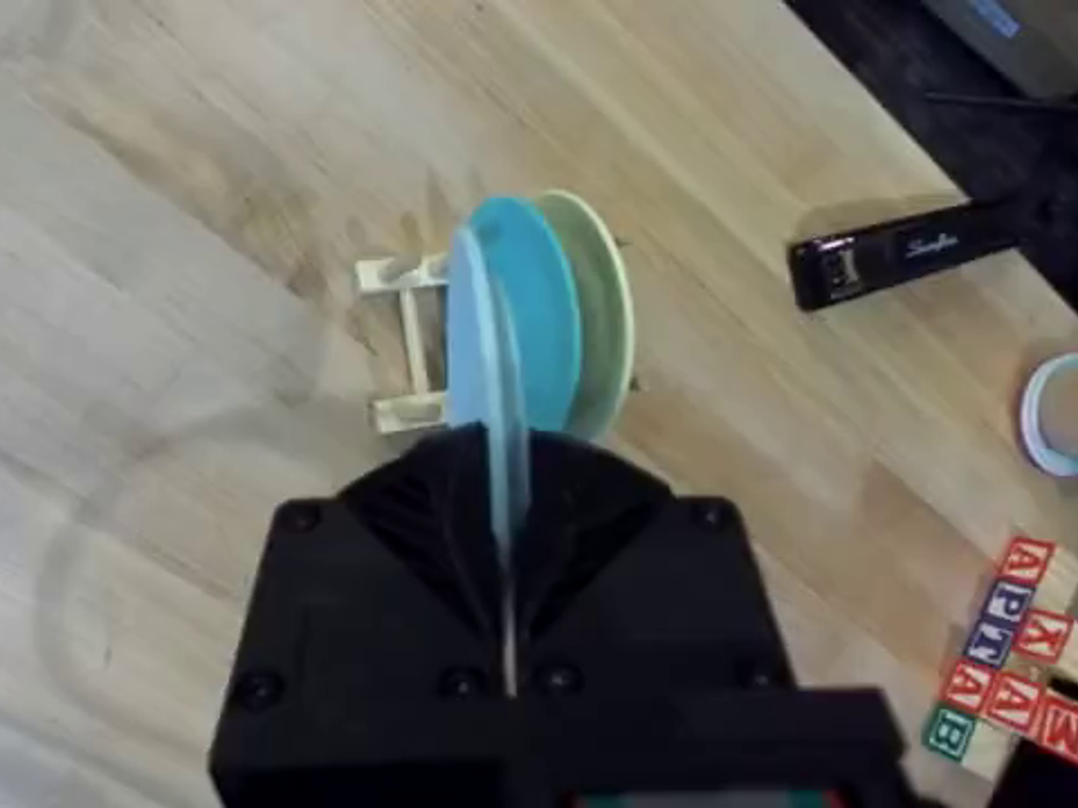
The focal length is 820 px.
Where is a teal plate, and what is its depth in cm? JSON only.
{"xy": [526, 261], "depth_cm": 33.7}
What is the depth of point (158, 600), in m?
0.37
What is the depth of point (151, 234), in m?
0.37
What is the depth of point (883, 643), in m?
0.51
